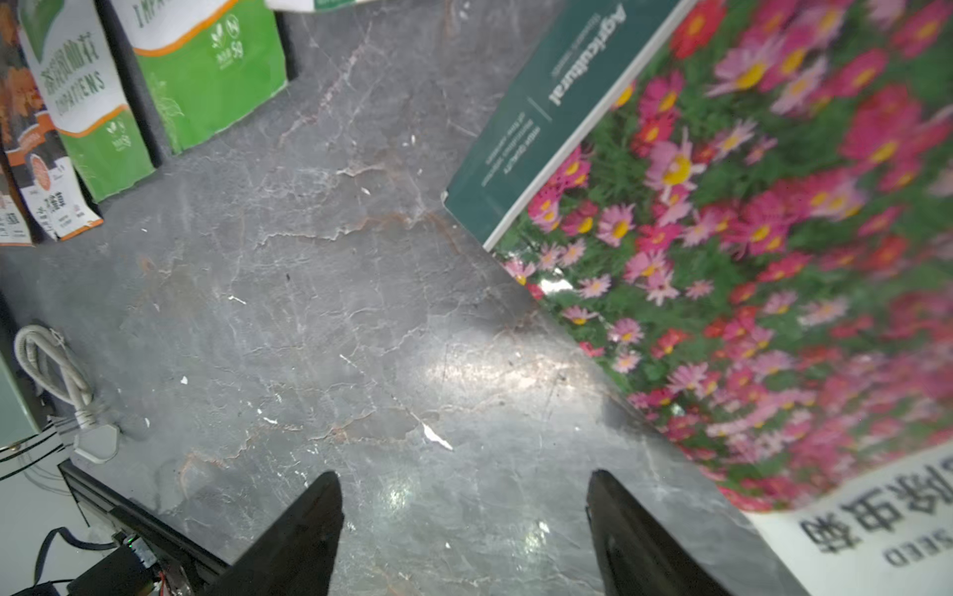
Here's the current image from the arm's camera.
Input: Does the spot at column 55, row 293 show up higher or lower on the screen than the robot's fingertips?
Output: Higher.
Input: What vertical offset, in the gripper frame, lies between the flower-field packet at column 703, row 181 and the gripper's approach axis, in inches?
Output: Up: 3 in.
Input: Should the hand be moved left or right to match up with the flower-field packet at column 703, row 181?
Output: Right.
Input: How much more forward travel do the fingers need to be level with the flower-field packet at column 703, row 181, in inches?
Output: About 1 in.
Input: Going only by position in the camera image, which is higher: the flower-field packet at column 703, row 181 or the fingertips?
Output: The flower-field packet at column 703, row 181.
